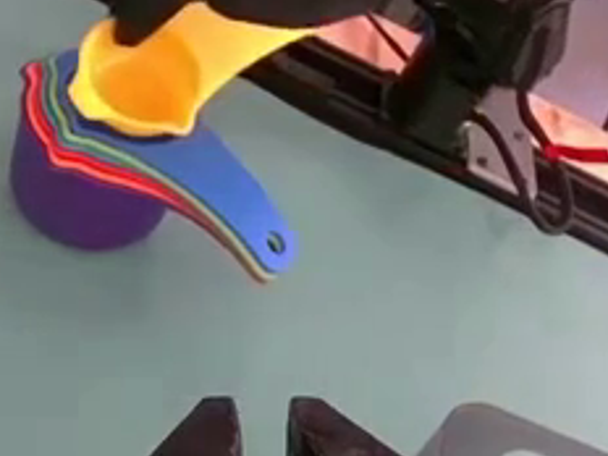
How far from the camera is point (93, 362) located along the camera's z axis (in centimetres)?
36.9

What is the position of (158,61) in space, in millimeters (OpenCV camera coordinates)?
(-63, -70, 365)

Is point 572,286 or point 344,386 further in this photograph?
point 572,286

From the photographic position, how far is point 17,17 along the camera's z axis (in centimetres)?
51.2

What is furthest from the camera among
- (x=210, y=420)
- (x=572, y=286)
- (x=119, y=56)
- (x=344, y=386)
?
(x=572, y=286)

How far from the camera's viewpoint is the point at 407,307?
0.488 metres

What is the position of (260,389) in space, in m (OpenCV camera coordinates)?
(-0.021, 0.077, 0.401)

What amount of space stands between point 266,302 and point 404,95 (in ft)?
0.643

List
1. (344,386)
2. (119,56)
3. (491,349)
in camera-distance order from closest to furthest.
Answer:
1. (119,56)
2. (344,386)
3. (491,349)

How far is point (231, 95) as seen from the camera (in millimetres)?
553

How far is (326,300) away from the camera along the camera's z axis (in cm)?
46.3

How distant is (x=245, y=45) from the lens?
0.355 meters

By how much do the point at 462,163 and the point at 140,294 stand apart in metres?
0.270

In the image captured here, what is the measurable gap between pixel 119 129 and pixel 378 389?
0.605 ft

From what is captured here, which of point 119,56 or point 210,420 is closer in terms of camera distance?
point 210,420

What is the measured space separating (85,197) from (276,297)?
0.119 meters

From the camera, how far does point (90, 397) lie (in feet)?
1.166

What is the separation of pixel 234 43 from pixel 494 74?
0.742ft

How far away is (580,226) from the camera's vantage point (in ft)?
2.008

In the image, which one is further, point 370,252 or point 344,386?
point 370,252

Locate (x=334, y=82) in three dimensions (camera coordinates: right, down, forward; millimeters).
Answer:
(18, -97, 591)

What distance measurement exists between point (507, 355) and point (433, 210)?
0.363 ft

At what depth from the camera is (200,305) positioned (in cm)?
42.1
